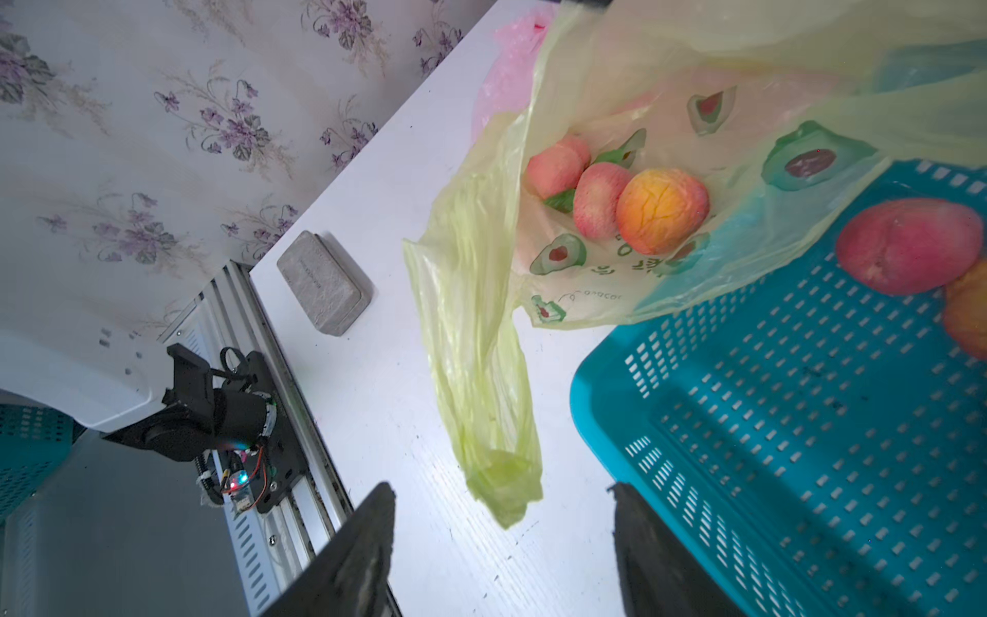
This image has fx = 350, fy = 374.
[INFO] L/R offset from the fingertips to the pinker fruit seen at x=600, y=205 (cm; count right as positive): +8.4
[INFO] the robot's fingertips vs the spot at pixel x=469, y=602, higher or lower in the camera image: higher
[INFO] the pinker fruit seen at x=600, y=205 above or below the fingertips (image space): above
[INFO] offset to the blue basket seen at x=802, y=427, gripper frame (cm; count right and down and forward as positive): (+22.2, +9.9, +12.9)
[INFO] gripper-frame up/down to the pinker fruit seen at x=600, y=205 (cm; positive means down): -2.9
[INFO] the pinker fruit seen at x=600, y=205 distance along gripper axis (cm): 23.3
